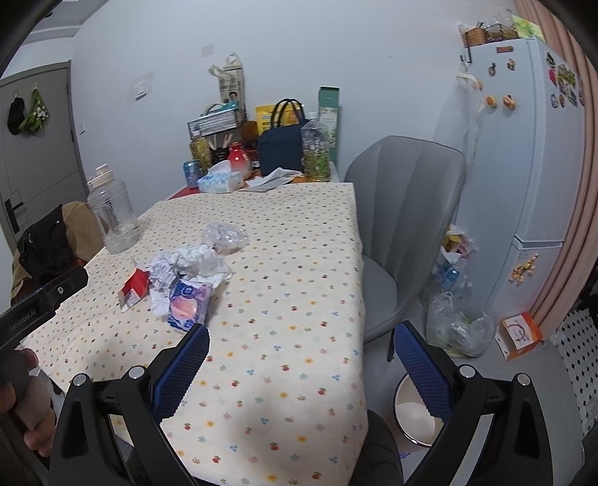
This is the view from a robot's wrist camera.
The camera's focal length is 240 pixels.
The distance of the torn red carton near 136,287 from the blue-purple packet near 188,304 is about 15.0 cm.
Taking the blue-purple packet near 188,304 as the reference, the torn red carton near 136,287 is farther away by 5.6 cm.
As the crow flies, the grey chair near 403,224 to the small white bin near 415,414 is 63.6 cm.
The estimated depth of the grey chair near 403,224 from the camera is 70.5 cm.
The camera is separated from the small white bin near 415,414 by 53.2 cm.
Pixel 422,368 and pixel 127,255 sit about 60.7 cm from each other.
As the crow flies, pixel 170,170 to pixel 351,334 is 137.4 cm.
The depth of pixel 263,291 is 32.8 cm.
